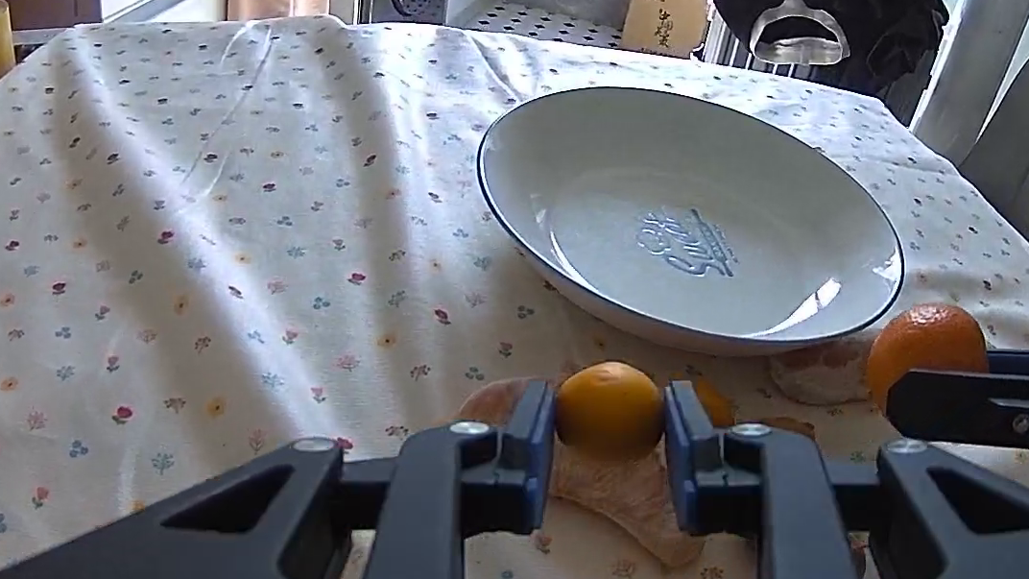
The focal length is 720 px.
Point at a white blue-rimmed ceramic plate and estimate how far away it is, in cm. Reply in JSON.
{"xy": [682, 218], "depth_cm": 37.0}
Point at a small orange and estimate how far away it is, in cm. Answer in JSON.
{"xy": [933, 335], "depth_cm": 18.4}
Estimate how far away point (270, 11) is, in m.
1.133
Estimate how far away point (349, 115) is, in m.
0.390
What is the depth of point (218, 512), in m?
0.074
